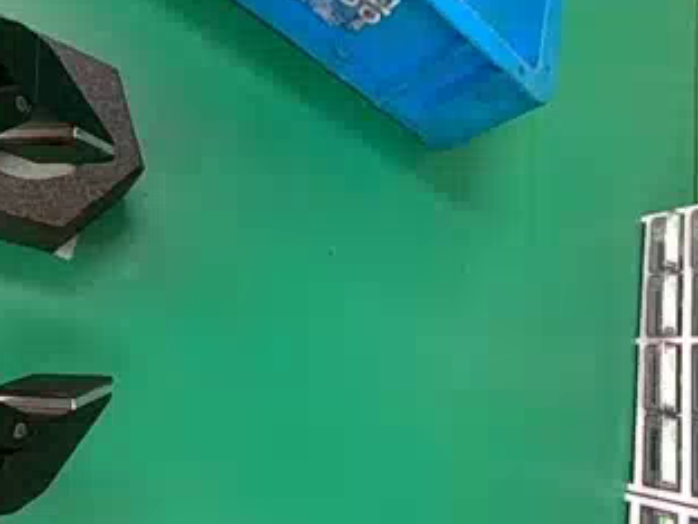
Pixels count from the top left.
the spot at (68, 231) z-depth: 8 in
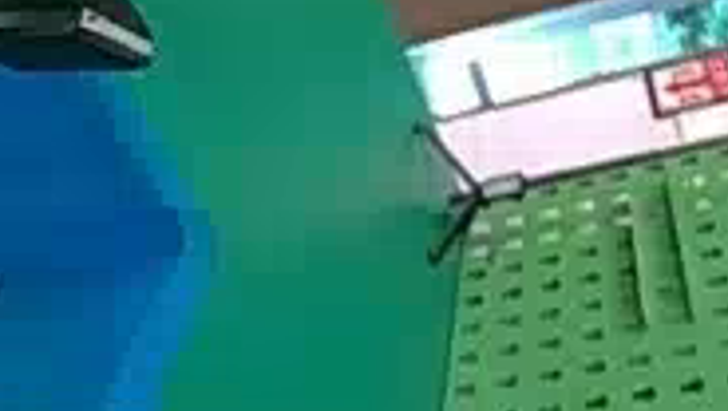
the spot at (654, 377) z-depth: 34 in
